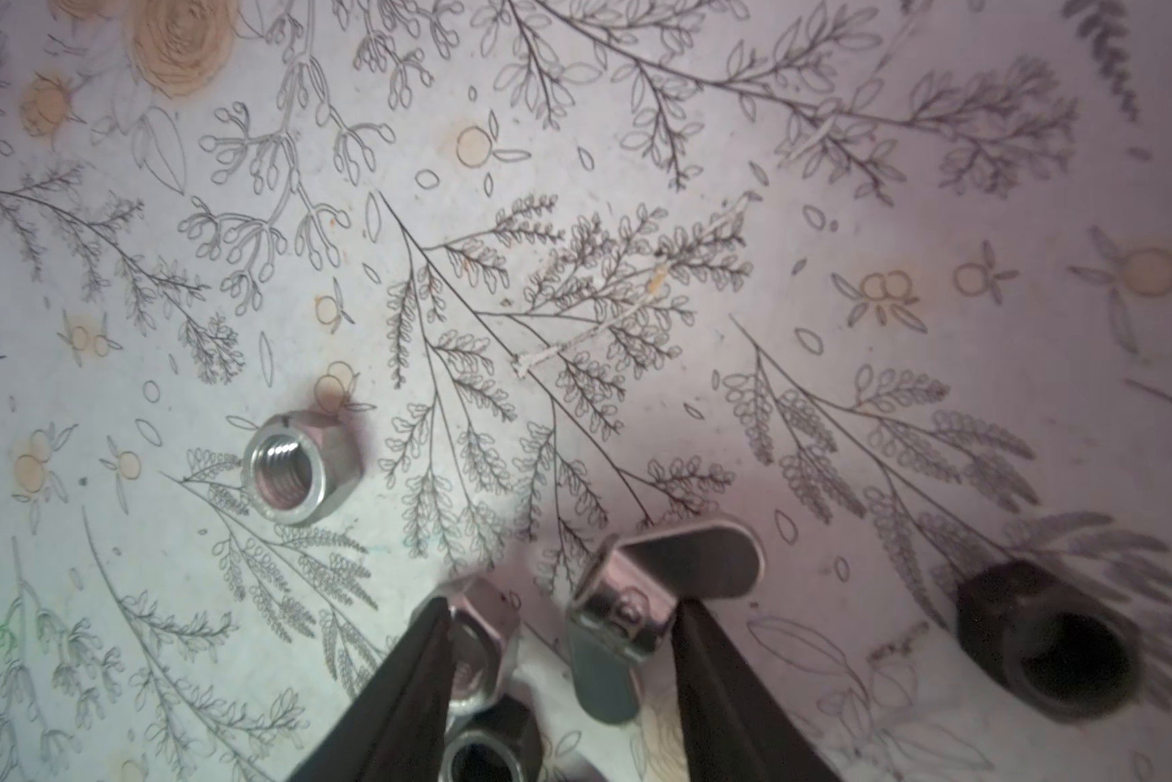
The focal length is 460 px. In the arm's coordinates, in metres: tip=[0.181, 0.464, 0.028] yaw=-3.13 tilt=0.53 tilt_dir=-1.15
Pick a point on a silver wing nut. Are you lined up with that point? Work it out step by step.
Silver wing nut: at (629, 618)
Going straight down, the gripper lands at: (571, 595)
Error right in the picture ≈ 0.015 m
Error up in the picture ≈ 0.005 m (measured parallel to the ground, though from here the point appears below the landing spot)
Picture right, in the arm's axes = (cos(yaw), sin(yaw)) = (cos(-3.13), sin(-3.13)) = (-1.000, -0.012)
Picture up, in the arm's axes = (-sin(yaw), cos(yaw)) = (0.012, -1.000)
Move = error right * picture right + error up * picture up = 0.015 * (-1.000, -0.012) + 0.005 * (0.012, -1.000) = (-0.015, -0.005) m
New position = tip + move = (0.181, 0.464) + (-0.015, -0.005) = (0.166, 0.459) m
Distance to move = sqrt((-0.015)^2 + (-0.005)^2) = 0.016 m
Lined up (within 0.02 m)? 0.016 < 0.02, so yes
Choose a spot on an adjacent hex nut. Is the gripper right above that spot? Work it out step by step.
Adjacent hex nut: at (484, 621)
Going straight down, the gripper lands at: (571, 595)
Error right in the picture ≈ -0.018 m
Error up in the picture ≈ -0.002 m
Picture right, in the arm's axes = (cos(yaw), sin(yaw)) = (cos(-3.13), sin(-3.13)) = (-1.000, -0.012)
Picture up, in the arm's axes = (-sin(yaw), cos(yaw)) = (0.012, -1.000)
Move = error right * picture right + error up * picture up = -0.018 * (-1.000, -0.012) + (-0.002) * (0.012, -1.000) = (0.018, 0.002) m
New position = tip + move = (0.181, 0.464) + (0.018, 0.002) = (0.199, 0.466) m
Distance to move = sqrt(0.018^2 + 0.002^2) = 0.018 m
Lined up (within 0.02 m)? 0.018 < 0.02, so yes
